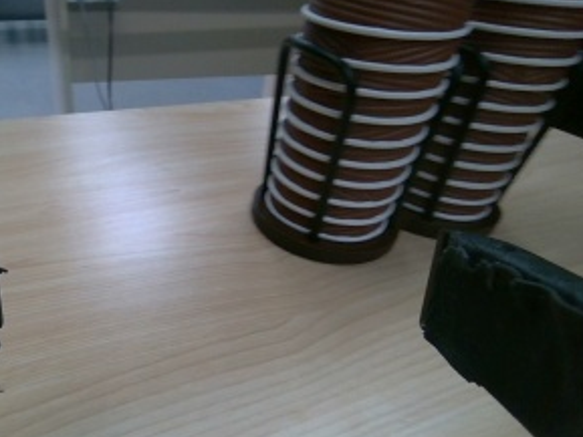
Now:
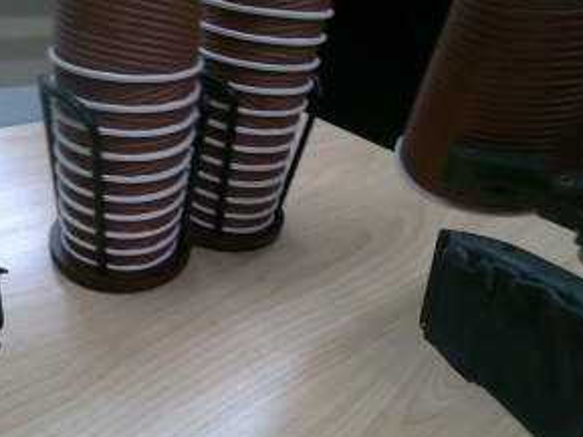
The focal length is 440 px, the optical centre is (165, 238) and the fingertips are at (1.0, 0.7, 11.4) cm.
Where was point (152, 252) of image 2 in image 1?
[366, 226]
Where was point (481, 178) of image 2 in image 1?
out of view
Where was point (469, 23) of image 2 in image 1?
out of view
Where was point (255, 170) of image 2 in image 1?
[488, 151]
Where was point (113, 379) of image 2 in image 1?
[335, 341]
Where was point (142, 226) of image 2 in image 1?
[365, 196]
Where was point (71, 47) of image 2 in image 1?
[337, 1]
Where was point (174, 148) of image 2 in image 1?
[419, 116]
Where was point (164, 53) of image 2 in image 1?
[441, 8]
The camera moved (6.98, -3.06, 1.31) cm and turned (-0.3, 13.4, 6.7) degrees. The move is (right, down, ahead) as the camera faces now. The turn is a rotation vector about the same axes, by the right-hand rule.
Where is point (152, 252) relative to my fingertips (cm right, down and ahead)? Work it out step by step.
Match in image 1: (366, 226)
Lens distortion: small
Corrected for the turn = (366, 226) rotated by (0.3, -13.4, -6.7) degrees = (249, 209)
Shift in x = 249 - 152 = 97 px
Pixels from centre = 249 - 165 = 84 px
Depth = (focal length * move right - pixels from centre * move ahead) / shift = (440 * 6.98 - 84 * 1.31) / 97 = (3071.2 - 110.04) / 97 = 2961.16 / 97 = 30.5 cm
Right of the camera = (x - centre x) * depth / focal length = (152 - 165) * 30.5 / 440 = -0.9 cm
Down from the camera = (y - centre y) * depth / focal length = (252 - 238) * 30.5 / 440 = 1.0 cm
From the fingertips = (right, down, depth) - fingertips = (-0.9, 1.0, 30.5) - (1.0, 0.7, 11.4) = (-1.9, 0.3, 19.1) cm
Would the fingertips close on that exact spot? no
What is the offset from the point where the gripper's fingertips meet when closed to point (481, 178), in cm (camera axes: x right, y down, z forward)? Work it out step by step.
Match in image 1: out of view, so can't triangulate
Depth by eye: about 20.2 cm
Right of the camera: about 14.7 cm
Down from the camera: about -2.8 cm
From the fingertips = (right, down, depth) - fingertips = (14.7, -2.8, 20.2) - (1.0, 0.7, 11.4) = (13.7, -3.5, 8.8) cm
Would the fingertips close on that exact spot? no
